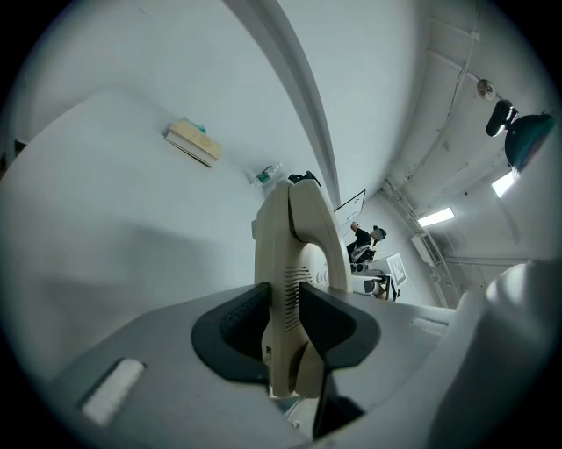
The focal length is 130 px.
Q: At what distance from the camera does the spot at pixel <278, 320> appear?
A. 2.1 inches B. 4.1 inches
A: B
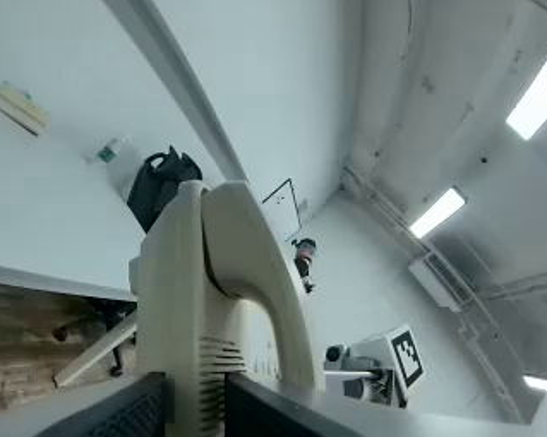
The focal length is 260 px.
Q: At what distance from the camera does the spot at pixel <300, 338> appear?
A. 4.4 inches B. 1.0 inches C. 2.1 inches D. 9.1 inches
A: A
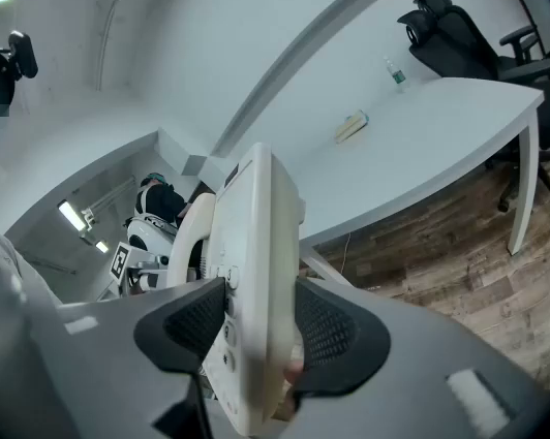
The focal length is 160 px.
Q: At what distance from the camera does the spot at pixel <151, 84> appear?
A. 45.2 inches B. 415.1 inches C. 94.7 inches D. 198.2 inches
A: A
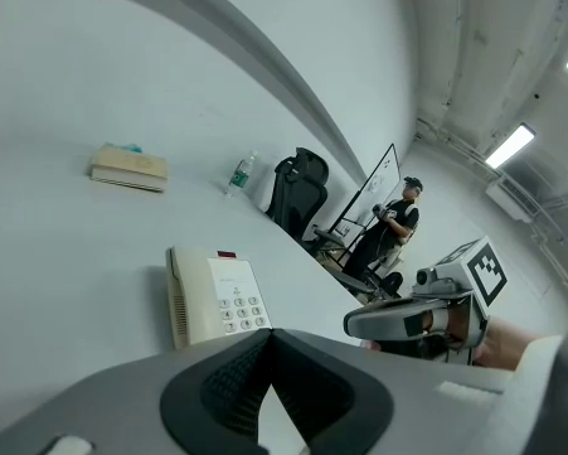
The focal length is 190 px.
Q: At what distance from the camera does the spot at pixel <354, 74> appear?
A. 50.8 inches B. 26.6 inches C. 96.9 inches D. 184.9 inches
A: A
